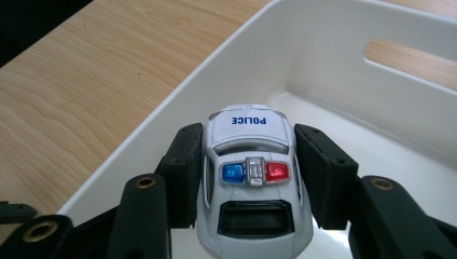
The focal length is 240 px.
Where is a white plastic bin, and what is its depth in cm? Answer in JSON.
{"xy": [291, 65], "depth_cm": 20.3}
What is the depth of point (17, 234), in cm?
5.3
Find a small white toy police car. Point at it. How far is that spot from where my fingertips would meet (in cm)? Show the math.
Where the fingertips would meet: at (246, 142), depth ≈ 11.2 cm
Small white toy police car: at (254, 221), depth ≈ 7.5 cm
Forward = object depth - fingertip depth = 7.5 - 11.2 = -3.7 cm
Right of the fingertips ≈ 0.0 cm
Down from the fingertips ≈ 2.3 cm
Distance = sqrt(forward^2 + right^2 + down^2) = sqrt((-3.7)^2 + 0.0^2 + 2.3^2) = 4.4 cm
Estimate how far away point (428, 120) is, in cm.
17.0
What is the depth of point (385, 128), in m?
0.194
